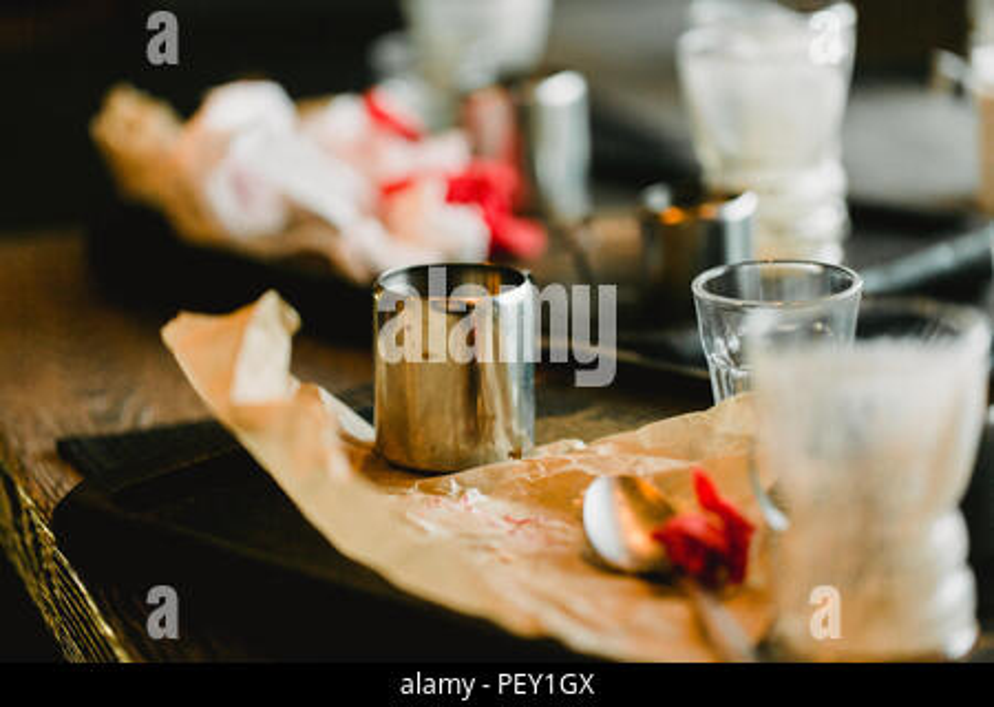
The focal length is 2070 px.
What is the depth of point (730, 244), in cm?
103.9
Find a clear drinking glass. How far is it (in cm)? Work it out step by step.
Pixel: (769, 312)
Edges: (701, 336), (862, 281)
Size in pixels = sqrt((862 - 701)**2 + (336 - 281)**2) = 170 px
Physical size ~ 6.3 cm
Distance from the camera = focal length * physical size / size in pixels = 2070 * 6.3 / 170 = 76.7 cm
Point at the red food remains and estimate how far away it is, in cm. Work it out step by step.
Pixel: (707, 537)
Edges: (694, 469), (723, 582)
Size in pixels = sqrt((723 - 694)**2 + (582 - 469)**2) = 117 px
Physical size ~ 3.8 cm
Distance from the camera = focal length * physical size / size in pixels = 2070 * 3.8 / 117 = 67.2 cm
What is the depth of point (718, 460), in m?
0.739
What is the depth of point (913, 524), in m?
0.629
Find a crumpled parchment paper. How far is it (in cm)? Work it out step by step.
Pixel: (473, 509)
Edges: (164, 336), (765, 610)
Size in pixels = sqrt((765 - 164)**2 + (610 - 336)**2) = 661 px
Physical size ~ 22.9 cm
Distance from the camera = focal length * physical size / size in pixels = 2070 * 22.9 / 661 = 71.7 cm
